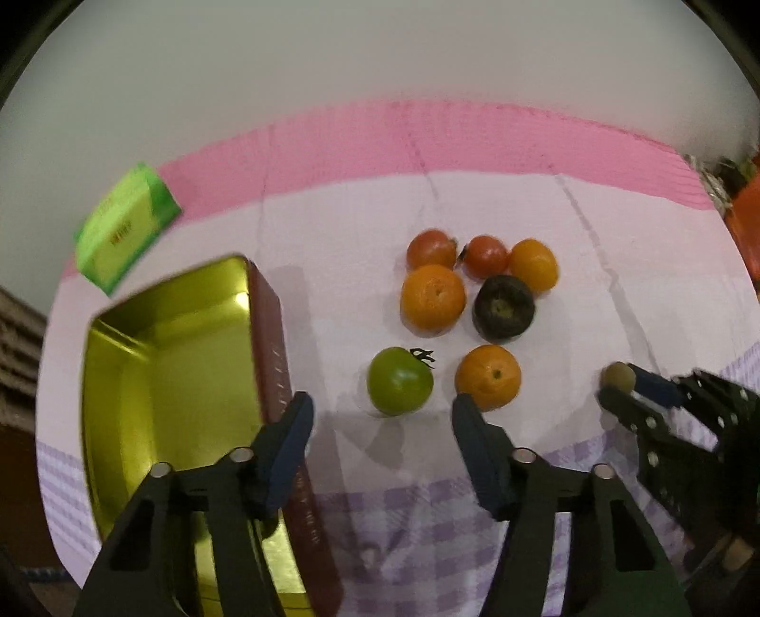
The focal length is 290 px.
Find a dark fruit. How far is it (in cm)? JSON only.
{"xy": [504, 307], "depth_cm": 17.3}
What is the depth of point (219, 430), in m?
0.17
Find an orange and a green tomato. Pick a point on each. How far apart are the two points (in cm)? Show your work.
Orange: at (489, 377), depth ~ 15.6 cm
Green tomato: at (399, 379), depth ~ 15.1 cm
Offset in the image plane ~ 5.1 cm
Depth offset = 15.6 - 15.1 = 0.5 cm
Straight-line distance = sqrt(offset in the image plane**2 + depth offset**2) = sqrt(5.1**2 + 0.5**2) = 5.1 cm
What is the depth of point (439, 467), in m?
0.16
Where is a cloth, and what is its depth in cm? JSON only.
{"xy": [427, 137], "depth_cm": 26.7}
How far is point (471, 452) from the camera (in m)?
0.09
